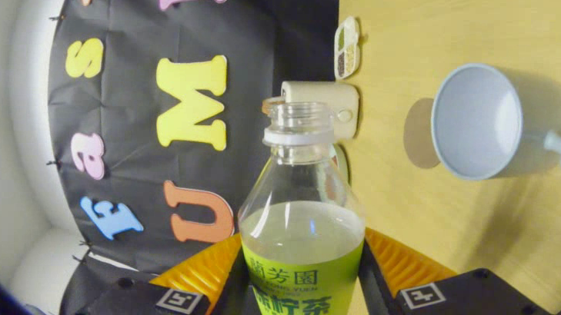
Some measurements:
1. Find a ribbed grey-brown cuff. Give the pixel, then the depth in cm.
I don't see the ribbed grey-brown cuff anywhere in the frame.
2. Point to the bottle.
(302,232)
